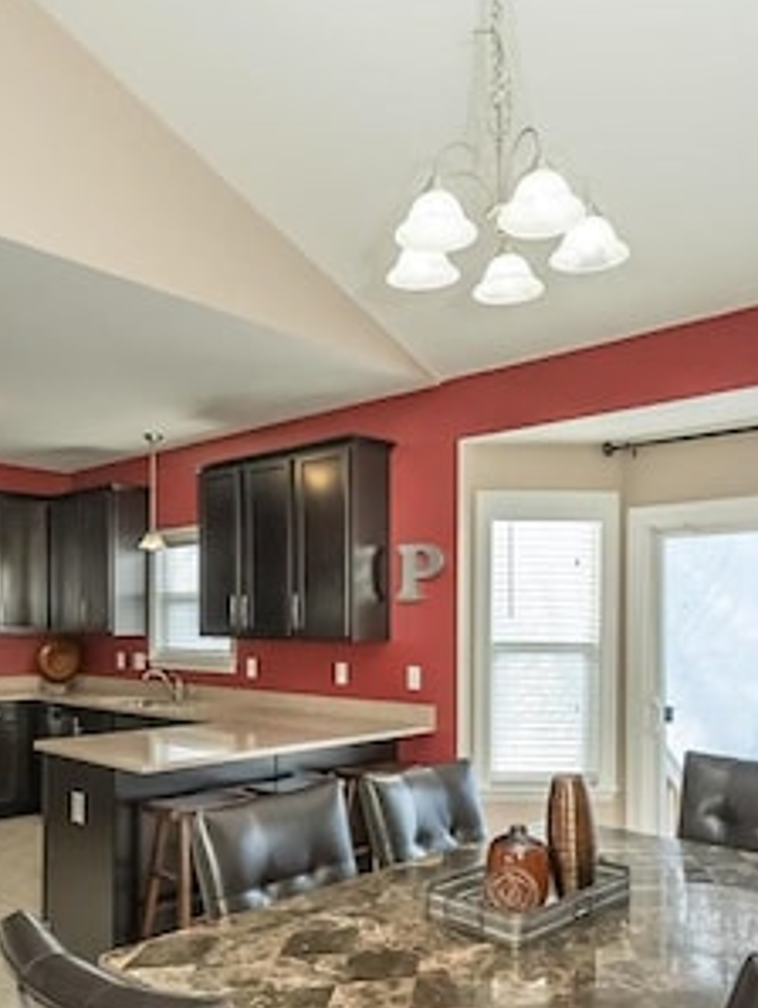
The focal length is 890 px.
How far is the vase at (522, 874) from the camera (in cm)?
188.8
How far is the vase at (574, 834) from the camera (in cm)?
202.5
